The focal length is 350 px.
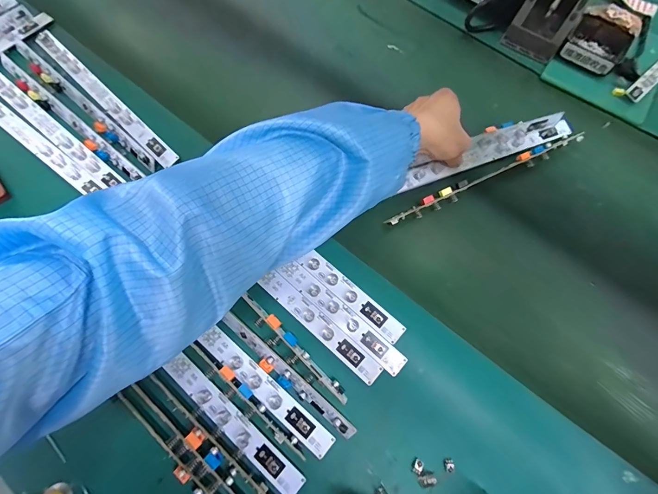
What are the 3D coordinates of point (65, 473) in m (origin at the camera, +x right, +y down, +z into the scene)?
(-0.219, 0.188, 0.291)

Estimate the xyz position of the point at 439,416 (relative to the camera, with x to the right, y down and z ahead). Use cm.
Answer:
(10.2, 15.7, 32.5)

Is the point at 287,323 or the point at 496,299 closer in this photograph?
the point at 287,323

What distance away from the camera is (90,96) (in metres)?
0.44

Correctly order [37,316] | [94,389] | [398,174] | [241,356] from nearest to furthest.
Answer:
[37,316] < [94,389] < [398,174] < [241,356]

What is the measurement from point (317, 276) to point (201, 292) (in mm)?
147

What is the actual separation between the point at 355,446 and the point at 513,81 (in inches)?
20.37

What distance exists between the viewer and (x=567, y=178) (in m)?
0.44

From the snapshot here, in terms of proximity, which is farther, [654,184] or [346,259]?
[654,184]

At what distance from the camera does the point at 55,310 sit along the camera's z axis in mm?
182

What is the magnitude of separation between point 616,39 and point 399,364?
57.4 cm

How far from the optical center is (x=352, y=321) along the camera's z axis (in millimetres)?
343

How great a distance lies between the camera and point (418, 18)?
1.797 feet

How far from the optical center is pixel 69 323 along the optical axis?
185mm

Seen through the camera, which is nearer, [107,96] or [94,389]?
[94,389]

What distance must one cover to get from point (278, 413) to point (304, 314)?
90 millimetres

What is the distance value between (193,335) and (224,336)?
99 mm

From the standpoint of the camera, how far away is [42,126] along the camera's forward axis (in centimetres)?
41.8

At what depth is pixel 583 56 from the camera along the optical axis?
498 mm

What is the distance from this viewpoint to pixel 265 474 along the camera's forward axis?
0.954 feet

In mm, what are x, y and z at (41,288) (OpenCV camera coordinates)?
(-150, 21, 182)

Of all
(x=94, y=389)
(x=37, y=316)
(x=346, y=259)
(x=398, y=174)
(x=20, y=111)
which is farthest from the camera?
(x=20, y=111)

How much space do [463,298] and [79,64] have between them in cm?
60.2
